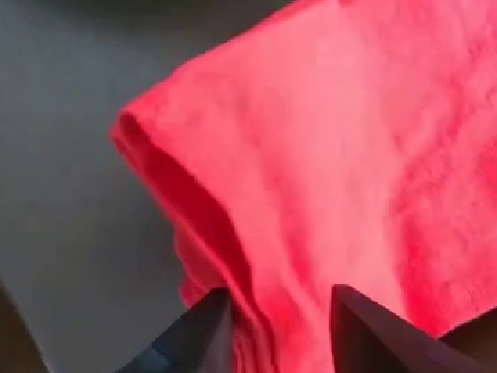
Follow the gripper's pointing line: does it get within 3cm of the red napkin at pixel (409, 157)? (Y/N) -> N
I want to know how far the red napkin at pixel (409, 157) is from the camera. -> 13.8cm
